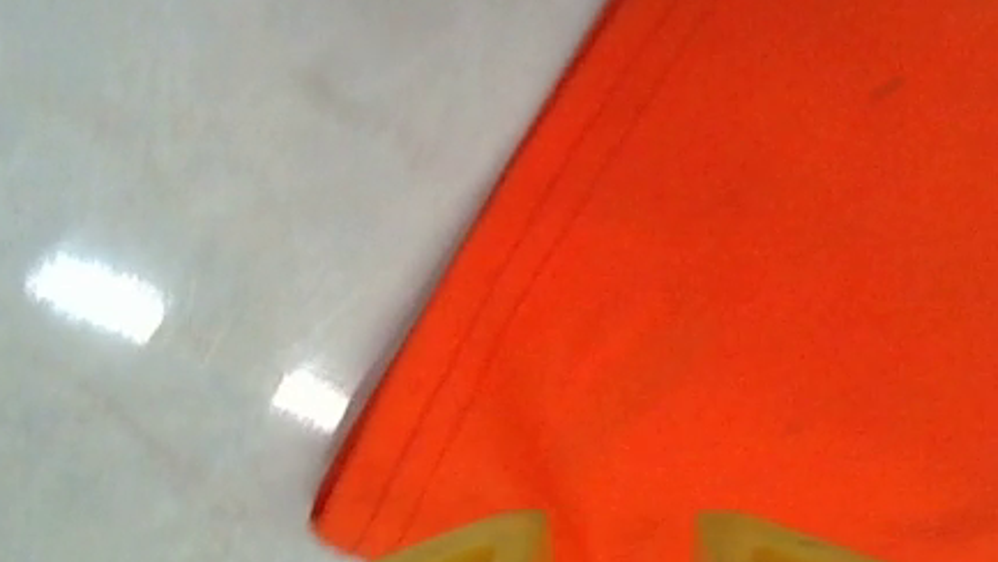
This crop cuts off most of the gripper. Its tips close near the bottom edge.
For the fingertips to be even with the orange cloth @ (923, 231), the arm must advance 10 cm.
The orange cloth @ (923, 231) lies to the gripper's right.
